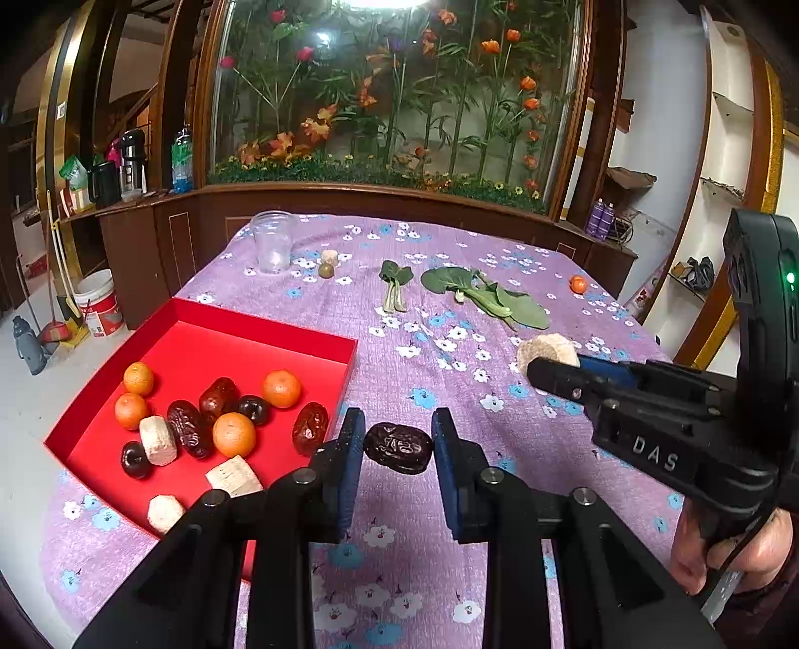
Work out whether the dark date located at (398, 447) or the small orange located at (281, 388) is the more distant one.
small orange
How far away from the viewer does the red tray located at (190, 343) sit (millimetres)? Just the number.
283
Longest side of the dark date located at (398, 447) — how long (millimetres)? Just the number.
26
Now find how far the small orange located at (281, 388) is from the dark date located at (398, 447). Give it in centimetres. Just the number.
16.4
